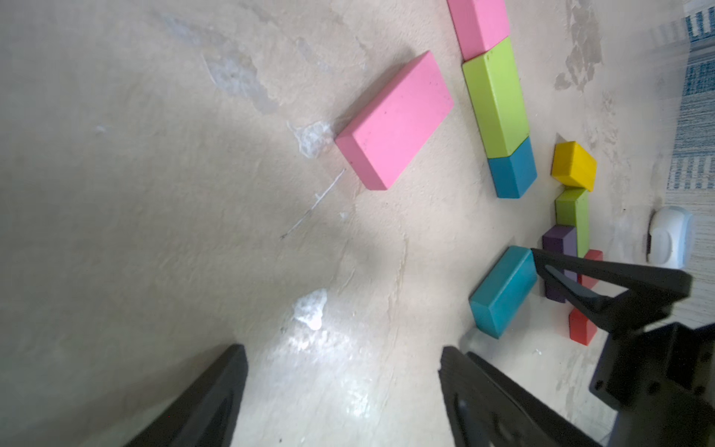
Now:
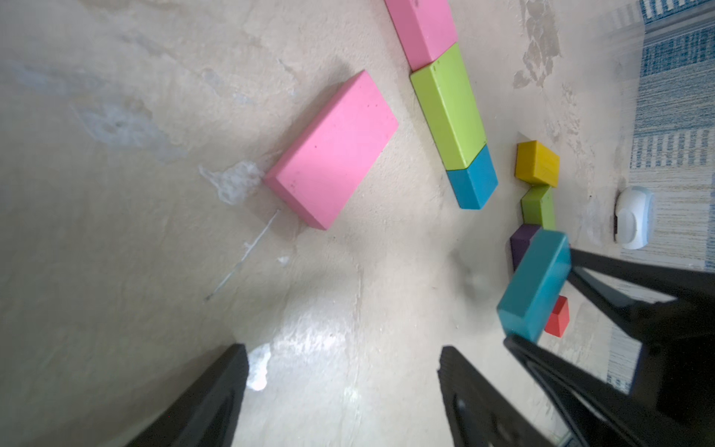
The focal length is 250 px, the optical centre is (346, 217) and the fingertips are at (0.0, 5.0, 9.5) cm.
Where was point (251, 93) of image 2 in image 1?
[332, 63]
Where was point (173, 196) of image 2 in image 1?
[265, 142]
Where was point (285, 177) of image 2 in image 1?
[359, 135]
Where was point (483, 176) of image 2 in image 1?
[524, 166]
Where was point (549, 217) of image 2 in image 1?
[583, 221]
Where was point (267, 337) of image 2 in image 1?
[325, 283]
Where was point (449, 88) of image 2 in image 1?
[499, 77]
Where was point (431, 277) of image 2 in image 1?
[467, 259]
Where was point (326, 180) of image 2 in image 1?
[391, 145]
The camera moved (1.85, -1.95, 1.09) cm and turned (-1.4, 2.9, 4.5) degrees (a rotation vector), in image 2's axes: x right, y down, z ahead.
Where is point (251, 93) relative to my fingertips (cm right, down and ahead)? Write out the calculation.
Same point in image 1: (332, 63)
Lens distortion: small
Without the rotation = (332, 63) rotated by (1.4, -2.9, -4.5) degrees = (306, 56)
Parallax in x = 306 - 251 = 55 px
Pixels from centre = 306 - 346 = -40 px
Depth = (focal length × move right - pixels from centre × move ahead) / parallax = (250 × 1.85 - (-40) × 1.09) / 55 = (462.5 - (-43.6)) / 55 = 506.1 / 55 = 9.2 cm
Right of the camera ≈ -3.5 cm
Down from the camera ≈ -4.3 cm
From the fingertips = (right, down, depth) - fingertips = (-3.5, -4.3, 9.2) - (0.0, 5.0, 9.5) = (-3.5, -9.3, -0.3) cm
Between the fingers? no
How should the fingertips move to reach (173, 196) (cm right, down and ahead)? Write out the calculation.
Same point in image 1: (265, 142)
Lens distortion: small
Without the rotation = (265, 142) rotated by (1.4, -2.9, -4.5) degrees = (244, 141)
Parallax in x = 244 - 173 = 71 px
Pixels from centre = 244 - 346 = -102 px
Depth = (focal length × move right - pixels from centre × move ahead) / parallax = (250 × 1.85 - (-102) × 1.09) / 71 = (462.5 - (-111.18)) / 71 = 573.68 / 71 = 8.1 cm
Right of the camera = (x - centre x) × depth / focal length = (173 - 346) × 8.1 / 250 = -5.6 cm
Down from the camera = (y - centre y) × depth / focal length = (196 - 217) × 8.1 / 250 = -0.7 cm
From the fingertips = (right, down, depth) - fingertips = (-5.6, -0.7, 8.1) - (0.0, 5.0, 9.5) = (-5.6, -5.7, -1.4) cm
Between the fingers? no
